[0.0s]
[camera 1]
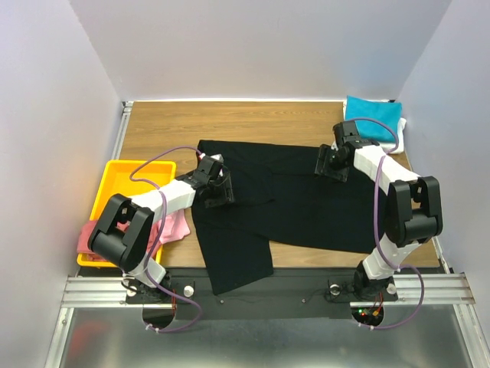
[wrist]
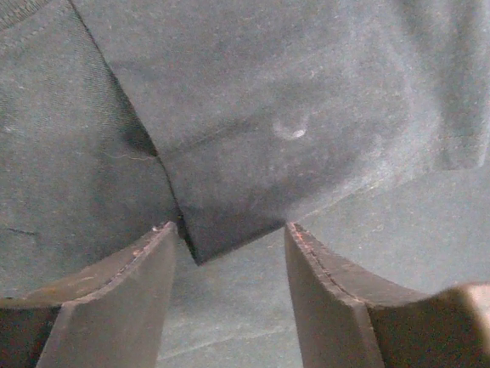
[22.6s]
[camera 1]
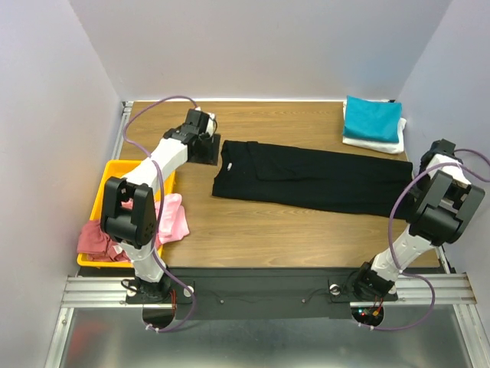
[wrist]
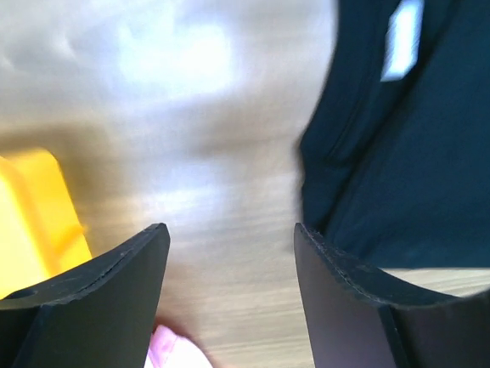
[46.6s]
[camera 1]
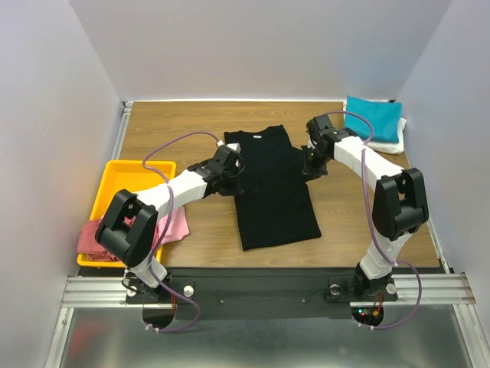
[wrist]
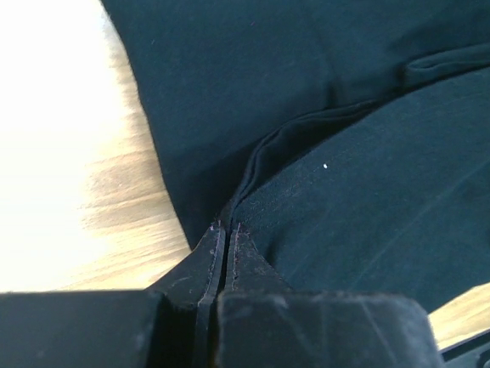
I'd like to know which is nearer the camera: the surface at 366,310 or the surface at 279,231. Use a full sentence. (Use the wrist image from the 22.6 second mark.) Comparing how far the surface at 366,310 and the surface at 279,231 are from the camera, the nearer is the surface at 366,310.
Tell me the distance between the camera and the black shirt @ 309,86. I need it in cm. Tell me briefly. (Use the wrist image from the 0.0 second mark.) The scene depth at the black shirt @ 309,86 is 15.6 centimetres.
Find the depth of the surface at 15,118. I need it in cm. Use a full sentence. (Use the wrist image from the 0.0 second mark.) The surface at 15,118 lies at roughly 11.9 centimetres from the camera.
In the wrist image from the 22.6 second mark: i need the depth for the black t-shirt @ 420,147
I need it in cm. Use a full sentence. The distance from the camera to the black t-shirt @ 420,147 comes out to 19.3 centimetres.
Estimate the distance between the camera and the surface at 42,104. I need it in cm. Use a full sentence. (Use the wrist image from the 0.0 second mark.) Along the camera's viewing axis, the surface at 42,104 is 12.0 centimetres out.
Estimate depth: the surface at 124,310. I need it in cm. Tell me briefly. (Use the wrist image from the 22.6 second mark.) The scene depth at the surface at 124,310 is 9.7 centimetres.
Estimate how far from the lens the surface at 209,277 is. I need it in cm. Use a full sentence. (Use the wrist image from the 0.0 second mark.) Looking through the camera, the surface at 209,277 is about 17.8 centimetres away.
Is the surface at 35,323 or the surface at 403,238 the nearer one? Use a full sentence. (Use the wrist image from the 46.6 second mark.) Checking the surface at 35,323 against the surface at 403,238, the one with less depth is the surface at 35,323.
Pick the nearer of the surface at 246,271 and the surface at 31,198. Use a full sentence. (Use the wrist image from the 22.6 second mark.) Comparing the surface at 246,271 and the surface at 31,198, the smaller distance from the camera belongs to the surface at 31,198.
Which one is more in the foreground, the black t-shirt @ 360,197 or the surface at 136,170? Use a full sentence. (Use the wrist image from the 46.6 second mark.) The black t-shirt @ 360,197 and the surface at 136,170 differ in depth, and the closer of them is the surface at 136,170.
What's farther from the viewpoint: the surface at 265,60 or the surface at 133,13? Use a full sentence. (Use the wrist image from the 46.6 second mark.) When the surface at 265,60 and the surface at 133,13 are compared by camera distance, the farther is the surface at 265,60.
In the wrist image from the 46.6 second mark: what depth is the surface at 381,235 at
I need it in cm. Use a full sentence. The distance between the lens and the surface at 381,235 is 24.5 centimetres.
